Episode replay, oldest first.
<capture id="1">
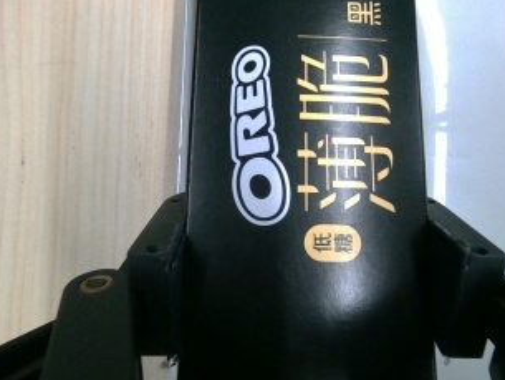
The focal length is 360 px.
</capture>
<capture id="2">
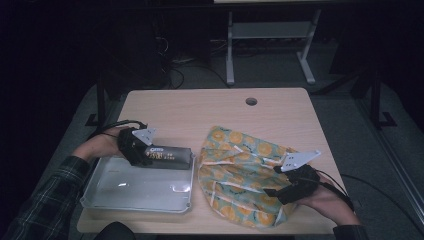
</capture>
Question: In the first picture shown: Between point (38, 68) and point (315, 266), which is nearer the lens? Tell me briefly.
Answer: Pretty sure it's point (315, 266).

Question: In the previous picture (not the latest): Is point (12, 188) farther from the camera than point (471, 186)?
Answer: yes

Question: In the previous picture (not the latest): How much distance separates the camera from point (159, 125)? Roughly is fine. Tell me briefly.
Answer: About 17 centimeters from the camera.

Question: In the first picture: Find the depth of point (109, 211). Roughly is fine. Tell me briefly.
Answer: Maybe 17 centimeters.

